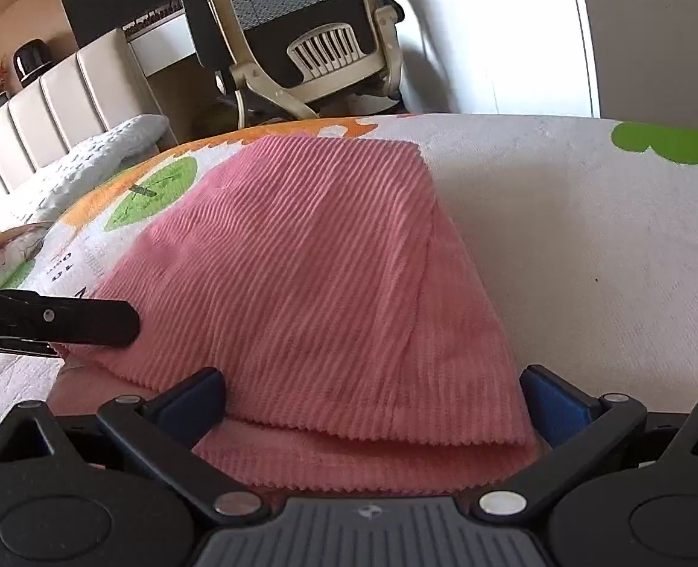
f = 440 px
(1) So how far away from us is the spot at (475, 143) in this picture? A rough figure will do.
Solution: 27 cm
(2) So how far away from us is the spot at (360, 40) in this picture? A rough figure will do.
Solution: 109 cm
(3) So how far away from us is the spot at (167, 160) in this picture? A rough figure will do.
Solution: 56 cm
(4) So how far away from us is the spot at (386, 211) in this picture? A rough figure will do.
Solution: 16 cm
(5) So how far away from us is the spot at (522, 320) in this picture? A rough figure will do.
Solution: 16 cm
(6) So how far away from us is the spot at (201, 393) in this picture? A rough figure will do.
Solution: 11 cm
